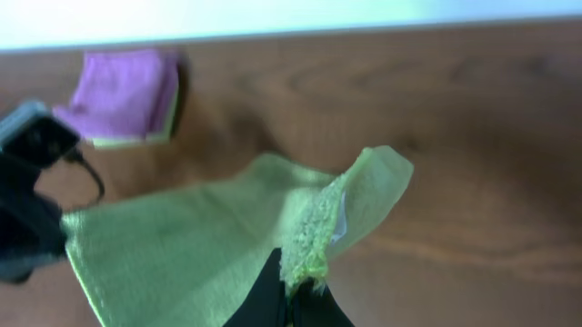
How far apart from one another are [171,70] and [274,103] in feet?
0.64

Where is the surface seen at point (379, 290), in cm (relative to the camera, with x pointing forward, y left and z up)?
(34.5, -10.7, -15.0)

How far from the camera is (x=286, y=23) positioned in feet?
1.70

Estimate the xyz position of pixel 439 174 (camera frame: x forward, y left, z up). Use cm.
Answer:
(37.3, -19.2, -1.6)

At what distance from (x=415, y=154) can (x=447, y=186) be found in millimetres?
56

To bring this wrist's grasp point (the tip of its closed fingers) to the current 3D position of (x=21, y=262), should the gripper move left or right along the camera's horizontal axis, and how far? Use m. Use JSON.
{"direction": "left", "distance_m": 0.166}

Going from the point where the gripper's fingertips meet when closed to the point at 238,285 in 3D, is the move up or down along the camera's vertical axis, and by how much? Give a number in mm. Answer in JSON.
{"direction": "down", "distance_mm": 107}

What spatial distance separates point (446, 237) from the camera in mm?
346

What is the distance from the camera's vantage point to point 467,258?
1.093 ft

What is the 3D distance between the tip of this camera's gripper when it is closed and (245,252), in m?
0.29

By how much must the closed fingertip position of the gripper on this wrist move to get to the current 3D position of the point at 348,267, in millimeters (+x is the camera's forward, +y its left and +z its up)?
(267, -74, -95)

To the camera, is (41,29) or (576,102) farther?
(41,29)

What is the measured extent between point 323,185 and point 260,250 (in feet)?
0.39

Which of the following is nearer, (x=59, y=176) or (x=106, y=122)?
(x=106, y=122)

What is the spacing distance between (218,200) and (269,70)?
0.23 meters

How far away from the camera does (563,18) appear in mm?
405

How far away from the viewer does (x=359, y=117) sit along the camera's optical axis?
42.8cm

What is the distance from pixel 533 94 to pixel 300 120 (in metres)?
0.31

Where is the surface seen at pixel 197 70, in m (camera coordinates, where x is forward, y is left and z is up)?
(0.542, 0.167, 0.169)

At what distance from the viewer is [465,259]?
0.33 metres

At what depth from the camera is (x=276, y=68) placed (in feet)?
1.63

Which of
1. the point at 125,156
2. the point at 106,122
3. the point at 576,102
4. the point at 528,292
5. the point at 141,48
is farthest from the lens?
the point at 141,48

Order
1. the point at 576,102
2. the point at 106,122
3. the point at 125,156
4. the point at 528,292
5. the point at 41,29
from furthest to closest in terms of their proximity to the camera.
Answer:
the point at 41,29, the point at 125,156, the point at 106,122, the point at 576,102, the point at 528,292

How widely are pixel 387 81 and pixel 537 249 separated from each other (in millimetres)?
276

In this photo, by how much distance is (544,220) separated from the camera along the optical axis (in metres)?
0.33

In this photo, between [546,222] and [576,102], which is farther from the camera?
[576,102]

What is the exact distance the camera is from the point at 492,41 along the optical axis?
0.42m
